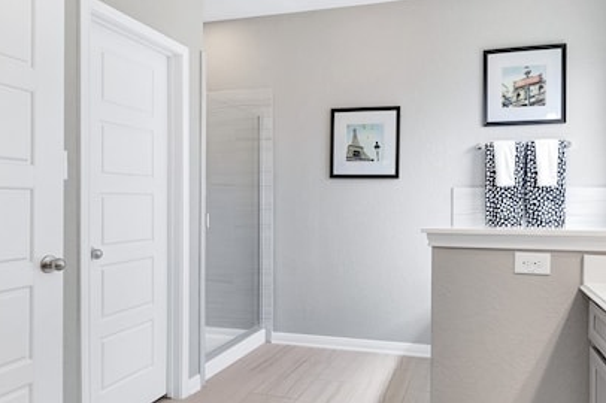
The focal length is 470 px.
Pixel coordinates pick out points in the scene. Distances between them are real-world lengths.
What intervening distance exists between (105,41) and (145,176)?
2.35 feet

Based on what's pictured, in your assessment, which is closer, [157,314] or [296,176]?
[157,314]

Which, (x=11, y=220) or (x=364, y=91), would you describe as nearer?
(x=11, y=220)

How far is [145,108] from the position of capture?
2691 millimetres

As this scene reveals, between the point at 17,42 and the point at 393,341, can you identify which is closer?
the point at 17,42

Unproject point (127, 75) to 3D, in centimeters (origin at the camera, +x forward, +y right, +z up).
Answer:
(256, -90, 66)

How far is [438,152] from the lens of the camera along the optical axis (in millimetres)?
3389

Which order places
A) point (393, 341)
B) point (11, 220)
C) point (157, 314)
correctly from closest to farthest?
point (11, 220)
point (157, 314)
point (393, 341)

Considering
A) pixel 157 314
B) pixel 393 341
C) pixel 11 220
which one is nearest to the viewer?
pixel 11 220

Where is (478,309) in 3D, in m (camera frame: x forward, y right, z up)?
(1.67, 0.65, -0.40)

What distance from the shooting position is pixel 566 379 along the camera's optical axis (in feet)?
5.15

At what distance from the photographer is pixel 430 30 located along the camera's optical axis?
341cm

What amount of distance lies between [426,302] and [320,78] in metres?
1.93

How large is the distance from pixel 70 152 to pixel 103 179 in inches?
11.4

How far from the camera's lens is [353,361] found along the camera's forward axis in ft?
11.1

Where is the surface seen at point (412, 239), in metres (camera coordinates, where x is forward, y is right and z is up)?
(3.47, 0.84, -0.29)

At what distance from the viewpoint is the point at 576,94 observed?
3021mm

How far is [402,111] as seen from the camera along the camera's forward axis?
3485mm

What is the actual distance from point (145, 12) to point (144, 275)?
1.41 metres

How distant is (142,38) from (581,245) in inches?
91.2

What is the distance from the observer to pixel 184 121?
2851 mm

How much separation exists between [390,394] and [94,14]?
8.43 feet

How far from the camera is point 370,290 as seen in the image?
3.59 m
